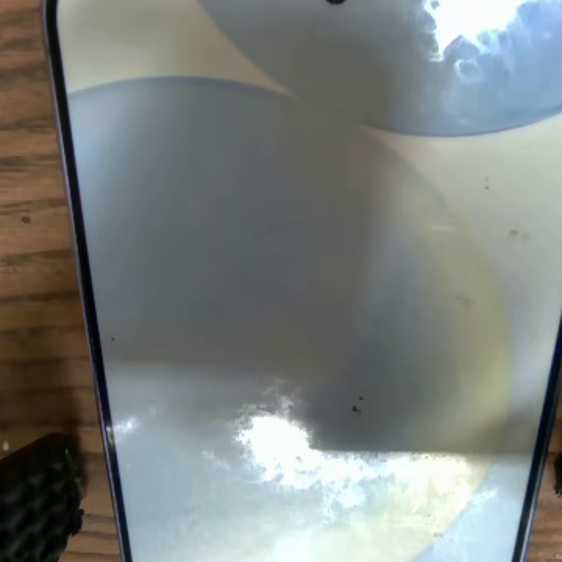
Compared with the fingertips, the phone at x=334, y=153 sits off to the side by 0.2 inches to the right.
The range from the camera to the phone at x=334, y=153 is 2.7 inches.
